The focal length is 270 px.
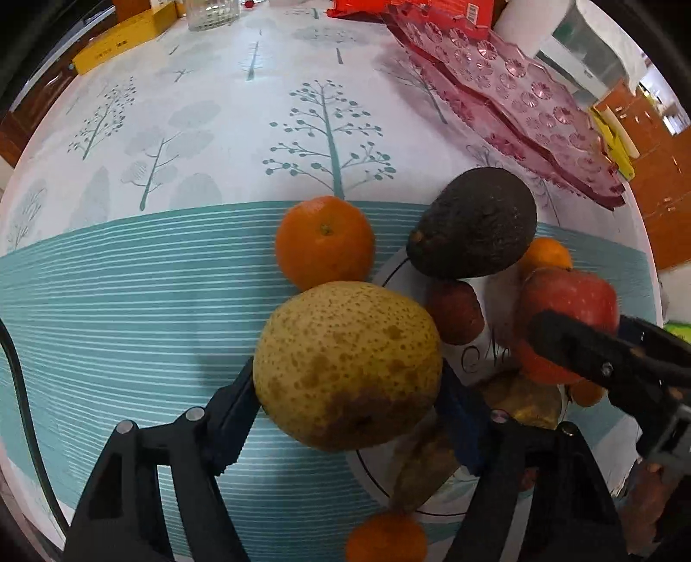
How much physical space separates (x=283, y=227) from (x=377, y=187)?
0.241ft

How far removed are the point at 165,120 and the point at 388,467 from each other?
0.933ft

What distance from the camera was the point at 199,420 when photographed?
6.8 cm

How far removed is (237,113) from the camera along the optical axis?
0.492ft

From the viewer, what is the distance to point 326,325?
0.08m

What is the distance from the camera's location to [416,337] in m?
0.08

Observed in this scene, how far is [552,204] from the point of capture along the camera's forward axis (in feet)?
0.61

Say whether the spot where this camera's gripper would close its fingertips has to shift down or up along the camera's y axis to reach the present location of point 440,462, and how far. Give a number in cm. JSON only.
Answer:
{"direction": "down", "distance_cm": 4.4}

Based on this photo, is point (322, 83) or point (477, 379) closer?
point (477, 379)

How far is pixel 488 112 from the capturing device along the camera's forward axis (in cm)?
10.0

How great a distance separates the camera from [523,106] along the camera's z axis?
0.660 feet

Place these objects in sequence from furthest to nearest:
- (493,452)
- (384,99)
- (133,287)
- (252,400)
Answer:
(384,99), (133,287), (252,400), (493,452)

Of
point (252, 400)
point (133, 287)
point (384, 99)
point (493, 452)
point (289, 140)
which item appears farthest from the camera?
point (384, 99)

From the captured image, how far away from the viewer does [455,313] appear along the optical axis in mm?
117

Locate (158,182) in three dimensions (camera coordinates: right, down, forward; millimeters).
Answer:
(-121, -72, 131)

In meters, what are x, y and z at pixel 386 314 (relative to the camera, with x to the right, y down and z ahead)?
(0.013, 0.007, 0.080)

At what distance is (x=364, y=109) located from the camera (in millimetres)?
167

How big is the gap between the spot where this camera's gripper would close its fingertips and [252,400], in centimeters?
5.3

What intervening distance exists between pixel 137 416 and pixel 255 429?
0.07 m

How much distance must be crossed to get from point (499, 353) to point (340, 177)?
0.15 m

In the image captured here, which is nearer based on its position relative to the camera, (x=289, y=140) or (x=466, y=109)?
(x=466, y=109)

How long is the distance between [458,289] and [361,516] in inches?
5.39

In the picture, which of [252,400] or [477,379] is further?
[477,379]

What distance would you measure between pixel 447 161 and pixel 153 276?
207mm

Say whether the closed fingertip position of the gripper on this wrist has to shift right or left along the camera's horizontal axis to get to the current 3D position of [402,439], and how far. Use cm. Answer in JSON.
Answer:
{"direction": "right", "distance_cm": 3.2}

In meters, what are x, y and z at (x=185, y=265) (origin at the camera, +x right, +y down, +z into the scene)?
(-0.085, -0.015, 0.125)

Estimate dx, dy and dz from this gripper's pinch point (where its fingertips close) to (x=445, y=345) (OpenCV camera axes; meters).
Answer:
(0.057, -0.006, 0.008)
